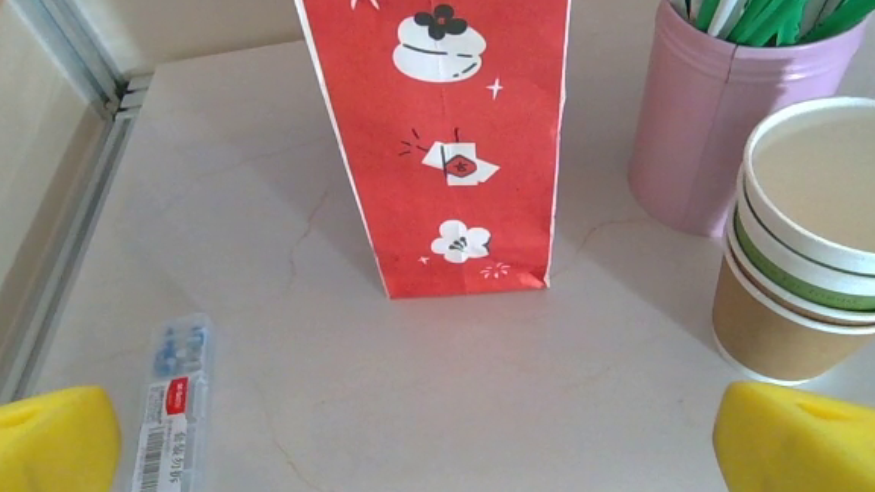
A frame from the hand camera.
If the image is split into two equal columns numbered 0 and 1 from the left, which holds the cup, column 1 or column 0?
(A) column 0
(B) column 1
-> (B)
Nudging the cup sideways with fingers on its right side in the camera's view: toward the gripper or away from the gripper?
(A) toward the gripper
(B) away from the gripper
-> (A)
